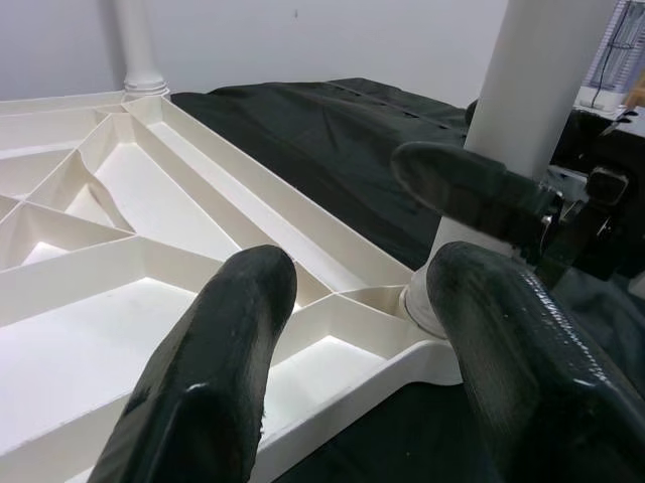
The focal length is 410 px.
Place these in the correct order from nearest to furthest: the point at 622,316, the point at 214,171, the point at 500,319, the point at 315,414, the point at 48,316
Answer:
the point at 500,319 → the point at 315,414 → the point at 48,316 → the point at 622,316 → the point at 214,171

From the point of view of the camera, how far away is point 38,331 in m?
0.22

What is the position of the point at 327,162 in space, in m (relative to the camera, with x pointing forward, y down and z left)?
(0.438, -0.083, 0.000)

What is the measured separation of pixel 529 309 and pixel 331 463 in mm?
150

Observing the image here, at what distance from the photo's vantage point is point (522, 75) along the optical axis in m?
0.15

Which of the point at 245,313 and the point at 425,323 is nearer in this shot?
the point at 245,313

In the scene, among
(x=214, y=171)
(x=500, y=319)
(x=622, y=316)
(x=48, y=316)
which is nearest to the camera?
(x=500, y=319)

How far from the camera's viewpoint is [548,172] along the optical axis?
0.536 ft

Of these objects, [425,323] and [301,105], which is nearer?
[425,323]

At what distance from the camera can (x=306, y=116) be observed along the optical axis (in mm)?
533

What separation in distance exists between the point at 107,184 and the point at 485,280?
0.34m

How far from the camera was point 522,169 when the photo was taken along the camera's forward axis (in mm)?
158

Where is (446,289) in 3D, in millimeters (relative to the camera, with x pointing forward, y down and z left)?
(91, 11, -26)

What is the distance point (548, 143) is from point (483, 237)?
0.144 ft

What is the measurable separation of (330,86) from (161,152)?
0.40 m

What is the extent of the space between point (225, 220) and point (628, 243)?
245 millimetres

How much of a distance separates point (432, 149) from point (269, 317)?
0.377ft

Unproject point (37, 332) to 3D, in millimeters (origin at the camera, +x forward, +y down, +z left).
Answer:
(215, 49, 153)

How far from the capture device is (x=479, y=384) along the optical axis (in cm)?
7.5

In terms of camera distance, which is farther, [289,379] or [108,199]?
[108,199]

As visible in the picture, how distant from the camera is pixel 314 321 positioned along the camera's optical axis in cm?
22.0

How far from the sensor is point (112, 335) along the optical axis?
219 mm

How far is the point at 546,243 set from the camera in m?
0.15
